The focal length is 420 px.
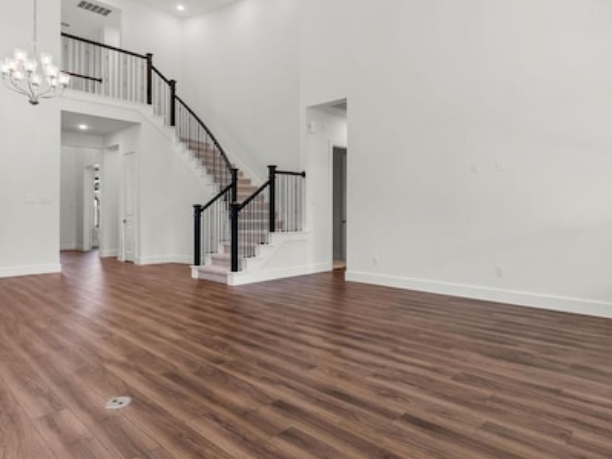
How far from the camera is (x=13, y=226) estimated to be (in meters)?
7.39

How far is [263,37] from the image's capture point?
873 centimetres

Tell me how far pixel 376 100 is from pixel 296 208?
234cm

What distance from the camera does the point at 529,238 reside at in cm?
464

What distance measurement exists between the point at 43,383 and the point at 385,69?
5.34 metres

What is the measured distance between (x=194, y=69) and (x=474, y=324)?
9.01 meters

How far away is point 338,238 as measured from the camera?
899 centimetres

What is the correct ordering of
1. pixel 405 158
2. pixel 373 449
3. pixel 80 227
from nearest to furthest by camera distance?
1. pixel 373 449
2. pixel 405 158
3. pixel 80 227

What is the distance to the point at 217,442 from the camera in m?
2.08

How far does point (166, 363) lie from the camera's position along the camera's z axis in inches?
125

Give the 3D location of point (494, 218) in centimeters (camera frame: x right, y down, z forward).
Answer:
(230, -13, 492)

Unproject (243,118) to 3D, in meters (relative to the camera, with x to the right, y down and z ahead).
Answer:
(-1.33, -2.41, 9.16)

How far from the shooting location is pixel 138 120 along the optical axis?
883 centimetres

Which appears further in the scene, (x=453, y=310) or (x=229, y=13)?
(x=229, y=13)

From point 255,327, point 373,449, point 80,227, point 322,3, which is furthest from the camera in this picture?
point 80,227

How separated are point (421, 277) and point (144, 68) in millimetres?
7886

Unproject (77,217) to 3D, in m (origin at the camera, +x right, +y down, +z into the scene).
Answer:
(-6.61, -0.39, 12.91)

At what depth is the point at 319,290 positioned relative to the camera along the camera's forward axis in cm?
576

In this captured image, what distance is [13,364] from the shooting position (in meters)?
3.23

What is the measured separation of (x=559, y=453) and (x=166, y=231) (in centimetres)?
847

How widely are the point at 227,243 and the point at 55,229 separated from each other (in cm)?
303

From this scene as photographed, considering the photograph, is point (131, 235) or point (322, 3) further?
point (131, 235)

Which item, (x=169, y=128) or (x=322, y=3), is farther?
(x=169, y=128)
